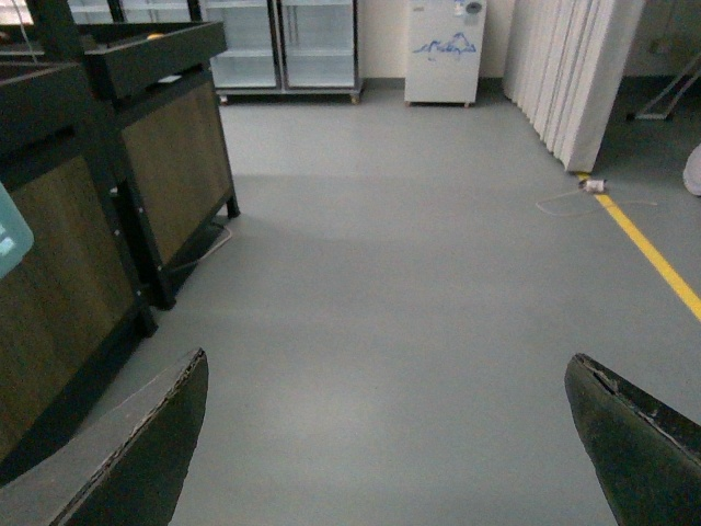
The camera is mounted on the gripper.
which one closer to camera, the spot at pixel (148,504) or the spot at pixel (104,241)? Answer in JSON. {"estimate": "spot at pixel (148,504)"}
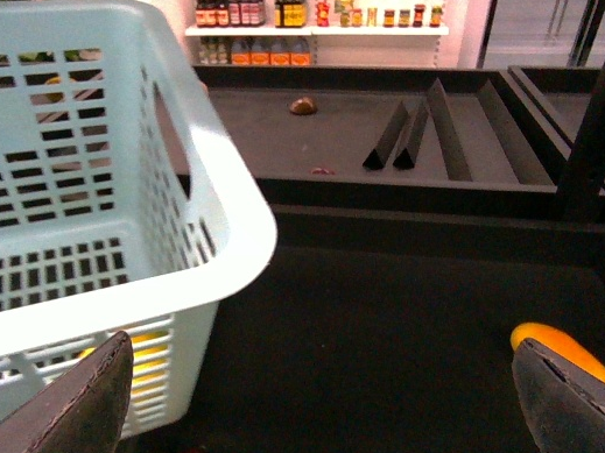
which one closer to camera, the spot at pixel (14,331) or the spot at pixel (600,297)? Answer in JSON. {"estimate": "spot at pixel (14,331)"}
